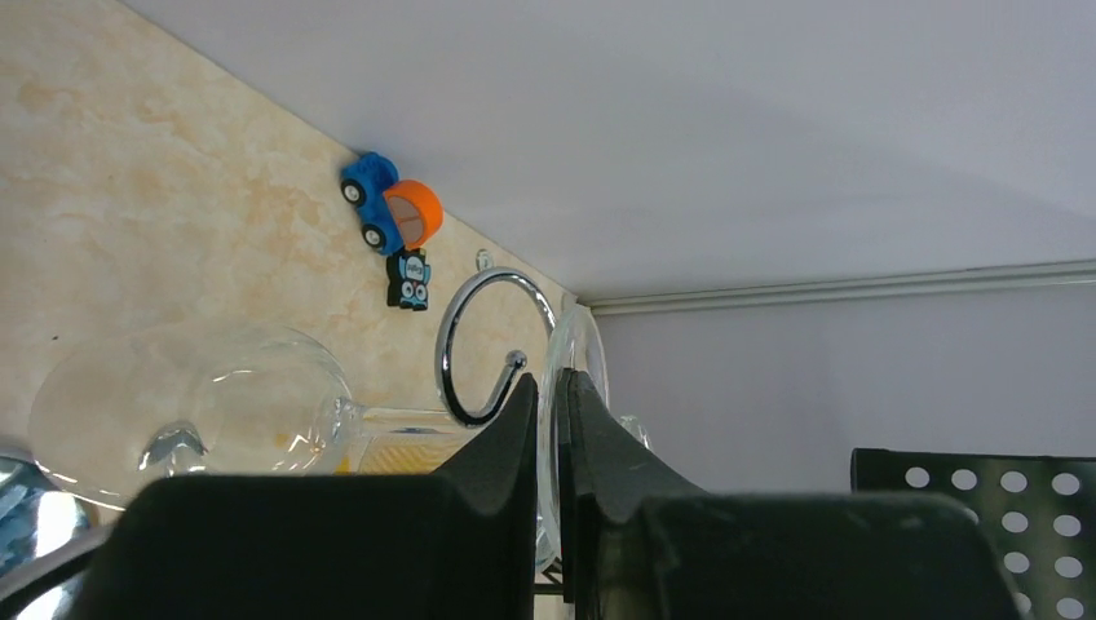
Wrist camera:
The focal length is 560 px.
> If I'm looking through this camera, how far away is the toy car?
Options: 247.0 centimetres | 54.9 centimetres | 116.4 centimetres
54.9 centimetres
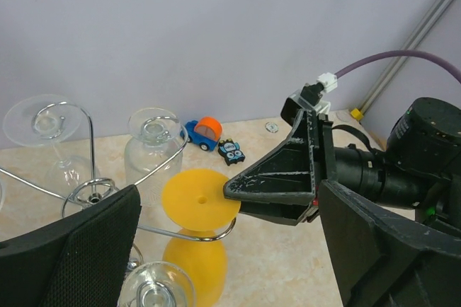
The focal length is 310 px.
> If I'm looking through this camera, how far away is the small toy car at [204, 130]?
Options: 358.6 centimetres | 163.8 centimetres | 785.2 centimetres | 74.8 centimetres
74.8 centimetres
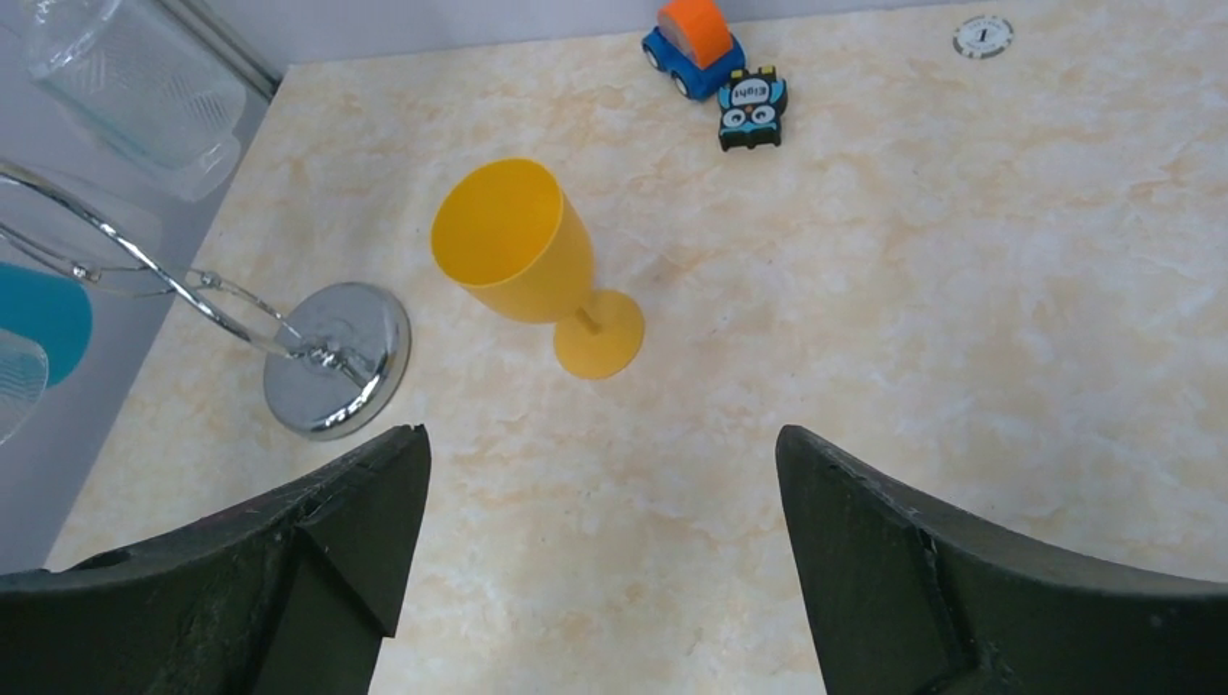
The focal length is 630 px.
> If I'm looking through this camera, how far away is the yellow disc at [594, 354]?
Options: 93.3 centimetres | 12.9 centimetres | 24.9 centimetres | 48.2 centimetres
48.2 centimetres
